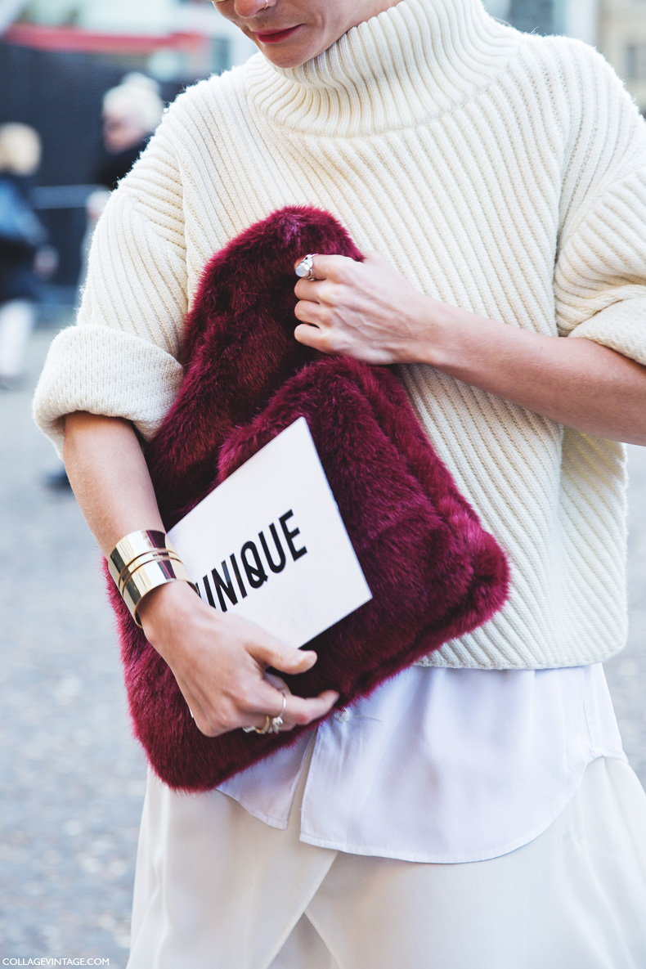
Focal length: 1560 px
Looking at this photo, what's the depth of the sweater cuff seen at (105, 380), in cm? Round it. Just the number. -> 142
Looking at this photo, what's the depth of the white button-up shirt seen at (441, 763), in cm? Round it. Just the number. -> 139
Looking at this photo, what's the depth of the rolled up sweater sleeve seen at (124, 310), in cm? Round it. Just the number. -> 146
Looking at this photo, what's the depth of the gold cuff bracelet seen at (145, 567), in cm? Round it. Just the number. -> 137
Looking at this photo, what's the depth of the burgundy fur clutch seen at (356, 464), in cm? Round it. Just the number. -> 131
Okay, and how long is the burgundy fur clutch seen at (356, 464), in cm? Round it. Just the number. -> 45
